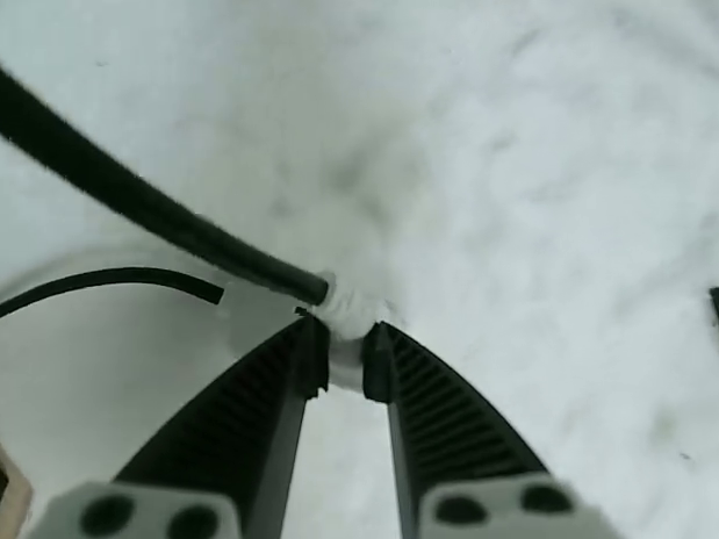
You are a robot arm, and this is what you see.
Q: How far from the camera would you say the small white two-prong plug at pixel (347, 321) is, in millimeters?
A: Roughly 135 mm from the viewpoint.
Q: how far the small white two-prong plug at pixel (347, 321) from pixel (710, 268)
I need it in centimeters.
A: About 12.1 cm, straight-line.
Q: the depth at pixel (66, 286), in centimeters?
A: Close to 16.6 cm.
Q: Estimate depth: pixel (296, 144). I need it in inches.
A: Its depth is about 6.5 in.
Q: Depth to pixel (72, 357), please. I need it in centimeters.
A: Approximately 16.5 cm.
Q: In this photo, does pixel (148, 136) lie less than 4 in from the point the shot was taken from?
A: Nope.
